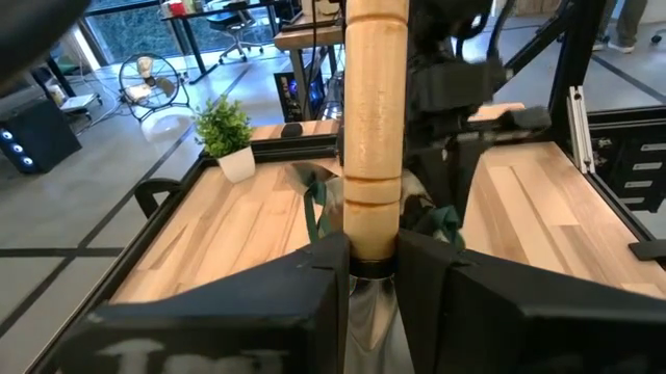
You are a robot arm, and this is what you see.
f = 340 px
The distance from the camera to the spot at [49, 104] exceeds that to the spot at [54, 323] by 135 cm.
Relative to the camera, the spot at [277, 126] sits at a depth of 85 cm.
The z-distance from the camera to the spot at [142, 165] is 266 cm.
